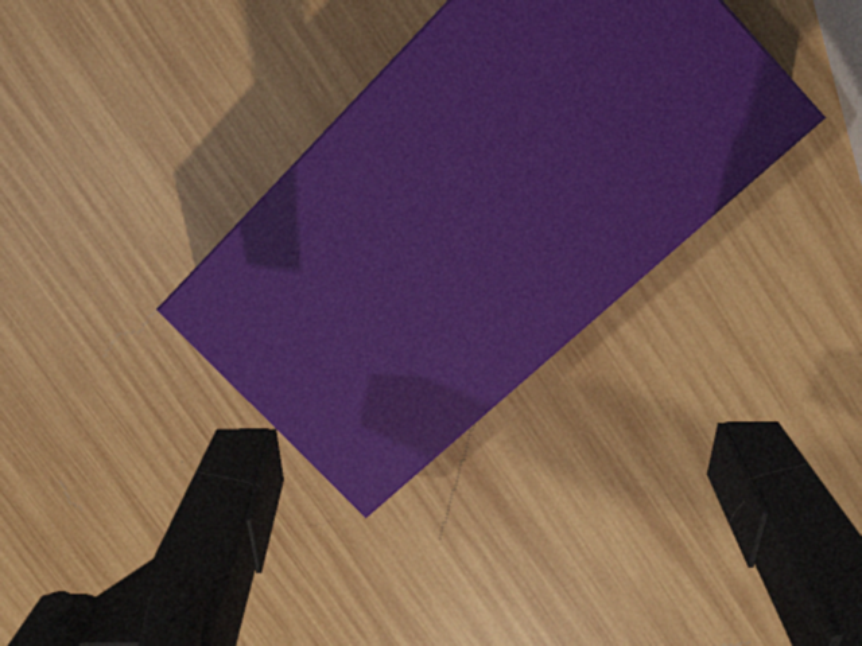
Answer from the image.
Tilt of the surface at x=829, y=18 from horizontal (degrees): 90
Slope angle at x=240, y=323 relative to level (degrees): 0
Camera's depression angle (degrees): 76
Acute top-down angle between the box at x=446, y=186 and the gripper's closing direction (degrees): 43
